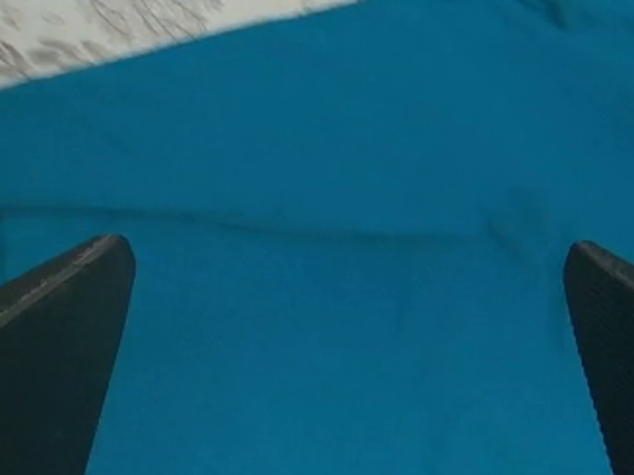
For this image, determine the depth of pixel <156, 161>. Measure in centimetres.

36.3 centimetres

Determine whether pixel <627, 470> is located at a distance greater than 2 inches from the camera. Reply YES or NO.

YES

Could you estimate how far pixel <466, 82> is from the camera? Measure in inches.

16.8 inches

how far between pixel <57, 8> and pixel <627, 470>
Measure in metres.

0.322 metres

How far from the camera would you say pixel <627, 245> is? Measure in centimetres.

47.0 centimetres

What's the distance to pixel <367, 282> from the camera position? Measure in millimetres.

405 millimetres

